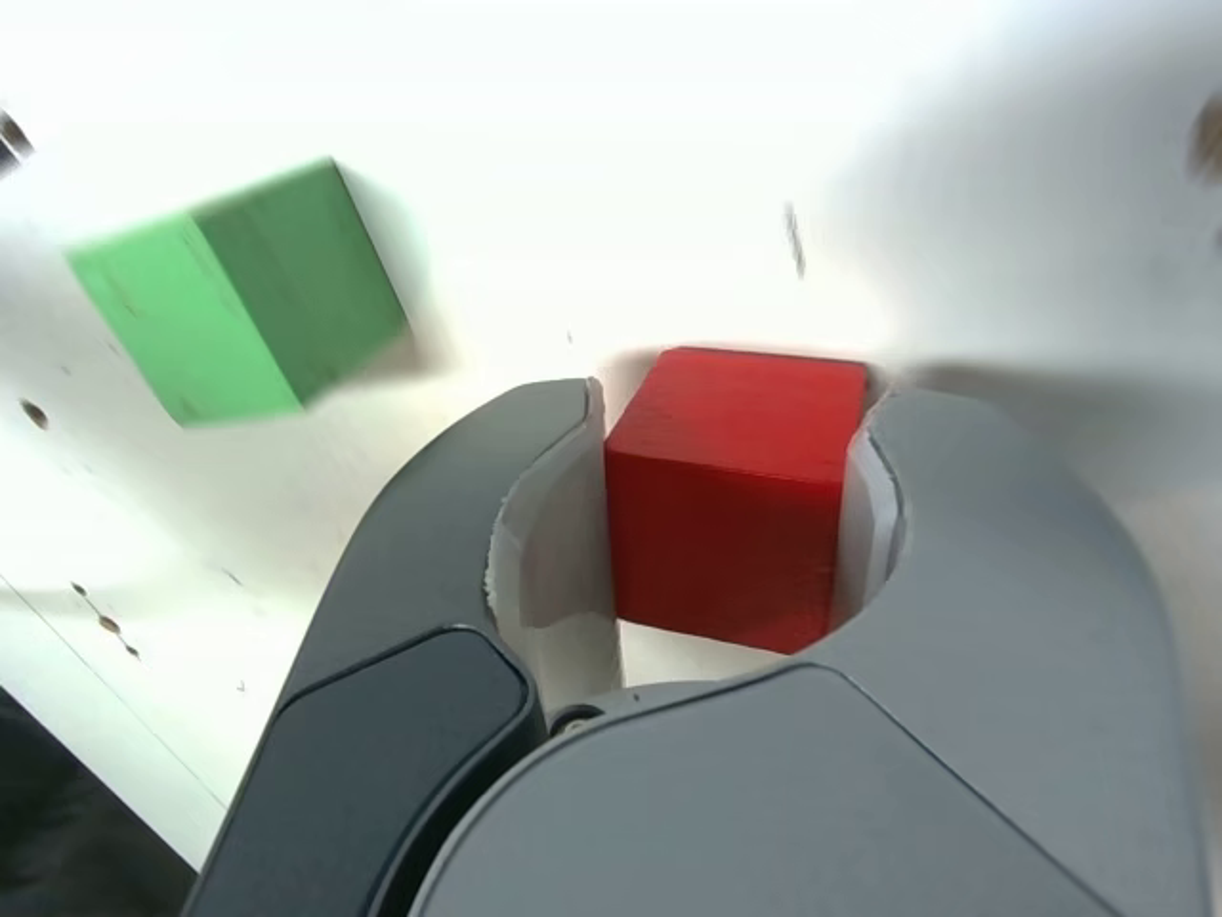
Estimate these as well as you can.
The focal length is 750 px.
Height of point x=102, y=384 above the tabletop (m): 0.000
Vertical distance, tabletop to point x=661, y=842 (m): 0.110
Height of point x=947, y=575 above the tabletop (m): 0.078
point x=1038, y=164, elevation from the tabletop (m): 0.000
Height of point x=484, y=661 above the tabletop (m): 0.097
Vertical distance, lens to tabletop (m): 0.137
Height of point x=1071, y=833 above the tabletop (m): 0.102
